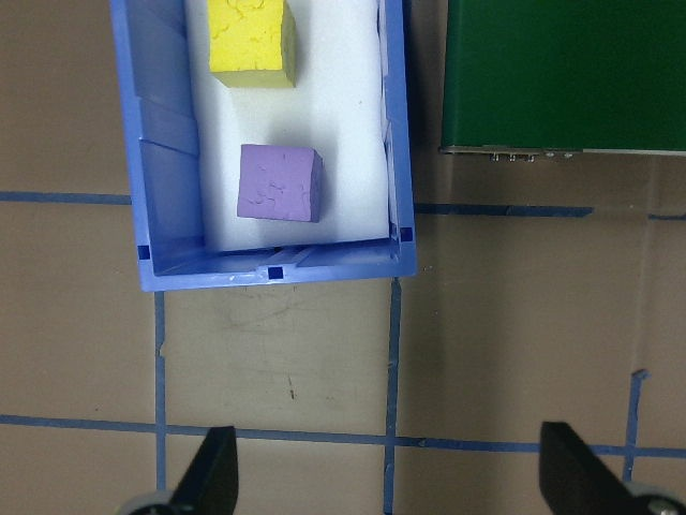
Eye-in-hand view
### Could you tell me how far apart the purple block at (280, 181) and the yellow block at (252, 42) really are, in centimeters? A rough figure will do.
~11cm

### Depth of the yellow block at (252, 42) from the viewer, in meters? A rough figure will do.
~0.38m

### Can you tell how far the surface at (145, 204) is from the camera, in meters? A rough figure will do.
~0.35m

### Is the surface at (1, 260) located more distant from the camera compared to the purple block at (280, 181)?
Yes

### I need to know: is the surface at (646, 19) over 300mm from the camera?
Yes

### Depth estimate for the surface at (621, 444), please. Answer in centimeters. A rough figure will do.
~49cm

